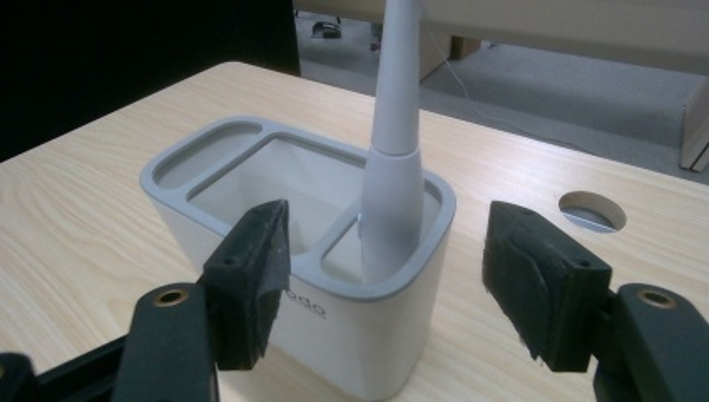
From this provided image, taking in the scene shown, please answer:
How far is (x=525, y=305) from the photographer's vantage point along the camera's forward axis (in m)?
0.079

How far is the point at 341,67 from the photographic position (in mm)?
1928

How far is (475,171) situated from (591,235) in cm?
11.0

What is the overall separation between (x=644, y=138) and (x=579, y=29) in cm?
56.1

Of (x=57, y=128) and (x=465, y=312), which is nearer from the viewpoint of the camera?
(x=465, y=312)

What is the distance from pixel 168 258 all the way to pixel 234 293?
0.252 meters

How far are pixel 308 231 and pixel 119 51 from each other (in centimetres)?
77.6

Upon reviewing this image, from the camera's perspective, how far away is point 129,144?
0.408 metres

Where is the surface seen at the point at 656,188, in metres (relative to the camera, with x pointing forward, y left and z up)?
(0.319, -0.268, 0.011)

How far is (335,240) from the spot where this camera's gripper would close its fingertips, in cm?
3.6

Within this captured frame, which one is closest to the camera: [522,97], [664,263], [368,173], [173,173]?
[368,173]

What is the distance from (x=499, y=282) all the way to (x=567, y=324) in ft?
0.071

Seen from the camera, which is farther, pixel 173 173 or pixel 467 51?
pixel 467 51

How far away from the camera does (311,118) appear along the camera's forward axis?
1.424 feet

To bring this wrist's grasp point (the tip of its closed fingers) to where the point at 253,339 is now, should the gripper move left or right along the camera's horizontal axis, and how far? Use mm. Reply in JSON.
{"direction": "left", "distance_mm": 28}

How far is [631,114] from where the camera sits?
1561mm

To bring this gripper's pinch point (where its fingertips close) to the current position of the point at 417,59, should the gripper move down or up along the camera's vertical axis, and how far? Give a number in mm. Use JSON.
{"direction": "up", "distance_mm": 47}

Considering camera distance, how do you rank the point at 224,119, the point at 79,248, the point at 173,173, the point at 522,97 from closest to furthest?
1. the point at 173,173
2. the point at 224,119
3. the point at 79,248
4. the point at 522,97

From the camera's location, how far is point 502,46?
214.5 cm

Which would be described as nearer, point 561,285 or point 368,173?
point 561,285

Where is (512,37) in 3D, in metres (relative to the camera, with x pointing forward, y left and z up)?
(1.338, -0.587, 0.603)

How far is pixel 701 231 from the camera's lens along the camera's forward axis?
28.1 centimetres

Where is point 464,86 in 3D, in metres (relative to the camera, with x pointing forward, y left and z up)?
(1.816, -0.552, 0.572)

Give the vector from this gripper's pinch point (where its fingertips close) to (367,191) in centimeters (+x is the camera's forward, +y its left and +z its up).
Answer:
(1.9, 0.4, 1.0)

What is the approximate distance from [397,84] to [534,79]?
203.5cm

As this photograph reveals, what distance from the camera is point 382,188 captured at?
12.5 centimetres

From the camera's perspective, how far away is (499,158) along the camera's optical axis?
36.3 cm
